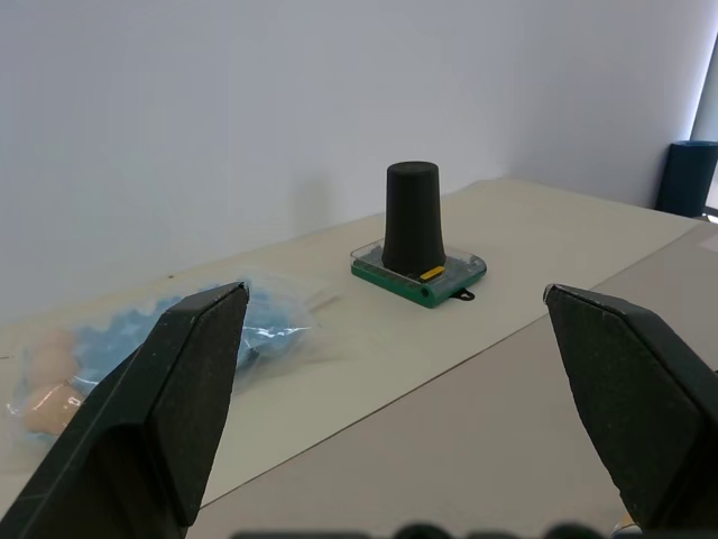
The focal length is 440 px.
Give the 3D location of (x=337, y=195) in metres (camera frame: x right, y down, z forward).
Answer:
(-0.033, -0.119, 0.740)

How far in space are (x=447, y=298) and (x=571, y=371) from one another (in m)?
0.436

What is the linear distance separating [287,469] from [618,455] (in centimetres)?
28.8

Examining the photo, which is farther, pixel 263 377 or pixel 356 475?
pixel 263 377

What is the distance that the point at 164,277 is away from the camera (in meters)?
0.611

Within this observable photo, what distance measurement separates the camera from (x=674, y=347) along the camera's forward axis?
0.067m

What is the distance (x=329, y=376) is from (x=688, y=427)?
1.205 ft

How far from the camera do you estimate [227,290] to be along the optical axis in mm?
92

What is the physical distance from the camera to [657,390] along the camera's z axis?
2.60 inches

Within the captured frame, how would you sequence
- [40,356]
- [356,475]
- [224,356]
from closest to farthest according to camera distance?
[224,356] → [356,475] → [40,356]

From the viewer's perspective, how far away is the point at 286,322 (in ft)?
1.414

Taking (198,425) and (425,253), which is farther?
(425,253)

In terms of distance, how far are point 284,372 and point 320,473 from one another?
12.1 cm

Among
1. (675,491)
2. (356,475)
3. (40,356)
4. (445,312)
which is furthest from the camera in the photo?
(445,312)

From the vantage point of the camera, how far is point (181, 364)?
0.218 ft

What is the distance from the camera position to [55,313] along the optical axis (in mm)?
537

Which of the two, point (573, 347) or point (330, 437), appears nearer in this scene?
point (573, 347)

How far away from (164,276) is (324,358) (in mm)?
301

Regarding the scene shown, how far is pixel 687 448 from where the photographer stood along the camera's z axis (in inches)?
2.39

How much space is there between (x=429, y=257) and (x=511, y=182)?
1.630 ft

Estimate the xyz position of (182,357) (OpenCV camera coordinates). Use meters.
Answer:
(-0.027, 0.014, 0.067)

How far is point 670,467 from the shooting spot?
6.3cm

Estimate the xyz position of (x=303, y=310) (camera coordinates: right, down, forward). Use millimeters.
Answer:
(-62, 50, 517)
